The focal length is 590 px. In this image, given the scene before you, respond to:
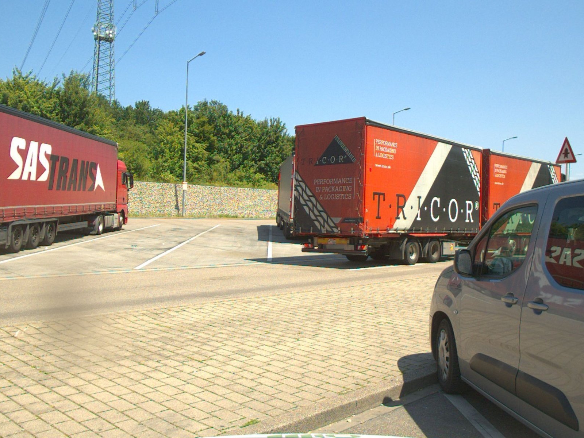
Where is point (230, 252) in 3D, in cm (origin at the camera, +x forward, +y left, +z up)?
(2124, 221, -114)

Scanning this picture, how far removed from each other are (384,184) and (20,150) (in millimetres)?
10699

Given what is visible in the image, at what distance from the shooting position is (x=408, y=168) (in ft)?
59.7

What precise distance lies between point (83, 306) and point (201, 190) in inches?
1636

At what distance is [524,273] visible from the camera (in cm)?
410

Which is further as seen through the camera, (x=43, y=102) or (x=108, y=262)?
(x=43, y=102)

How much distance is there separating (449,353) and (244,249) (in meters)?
17.4

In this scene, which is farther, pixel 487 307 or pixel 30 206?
pixel 30 206

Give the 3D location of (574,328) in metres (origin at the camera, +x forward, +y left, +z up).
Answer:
(3.30, -1.56, -0.58)

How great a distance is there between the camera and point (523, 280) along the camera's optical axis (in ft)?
13.0

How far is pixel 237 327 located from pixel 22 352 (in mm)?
2454

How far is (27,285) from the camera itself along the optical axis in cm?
1172

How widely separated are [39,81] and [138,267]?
3399 centimetres

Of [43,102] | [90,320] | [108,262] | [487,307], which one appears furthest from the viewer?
[43,102]

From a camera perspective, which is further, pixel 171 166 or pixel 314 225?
pixel 171 166

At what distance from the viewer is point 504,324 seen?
4.14 metres

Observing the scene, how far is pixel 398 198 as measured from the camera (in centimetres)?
1771

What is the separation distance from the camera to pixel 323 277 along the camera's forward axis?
13985mm

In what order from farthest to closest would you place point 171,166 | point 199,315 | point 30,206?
1. point 171,166
2. point 30,206
3. point 199,315

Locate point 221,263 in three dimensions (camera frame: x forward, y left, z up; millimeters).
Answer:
(17915, 2150, -1284)

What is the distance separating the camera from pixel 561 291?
3480mm

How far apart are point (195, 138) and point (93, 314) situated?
45.3 meters

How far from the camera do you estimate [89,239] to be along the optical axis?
2332 cm
